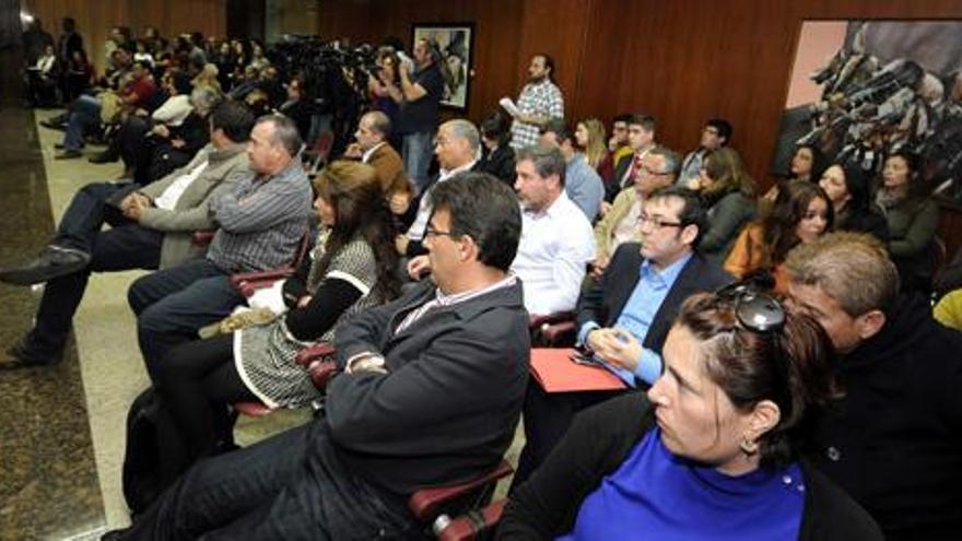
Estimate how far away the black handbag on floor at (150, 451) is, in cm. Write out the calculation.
Opposite edges: (149, 387), (141, 513)
Actual span ≈ 38.0 cm
Span in the image = √((149 − 141)² + (513 − 387)²) = 126 px
Focal length ≈ 660 px
Depth = focal length × actual span / span in the image = 660 × 38.0 / 126 = 199.0 cm
